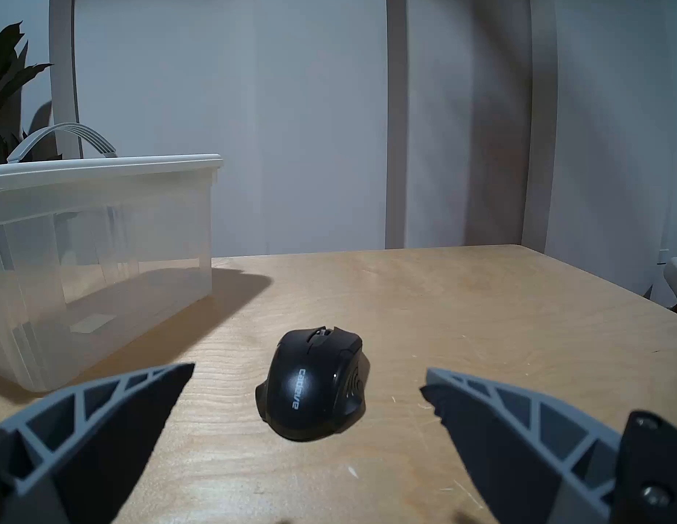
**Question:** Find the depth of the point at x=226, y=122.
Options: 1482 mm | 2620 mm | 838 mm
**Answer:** 1482 mm

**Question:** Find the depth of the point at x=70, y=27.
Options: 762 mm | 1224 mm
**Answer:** 1224 mm

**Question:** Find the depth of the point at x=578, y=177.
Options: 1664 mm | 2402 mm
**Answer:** 1664 mm

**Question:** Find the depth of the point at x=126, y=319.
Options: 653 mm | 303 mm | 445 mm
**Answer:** 303 mm

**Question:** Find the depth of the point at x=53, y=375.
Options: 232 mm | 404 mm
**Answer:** 232 mm

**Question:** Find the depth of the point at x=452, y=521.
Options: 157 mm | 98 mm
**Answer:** 157 mm

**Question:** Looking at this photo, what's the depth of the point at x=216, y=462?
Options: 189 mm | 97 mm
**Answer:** 189 mm

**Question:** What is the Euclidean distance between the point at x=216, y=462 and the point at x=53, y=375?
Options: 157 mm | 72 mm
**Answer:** 157 mm

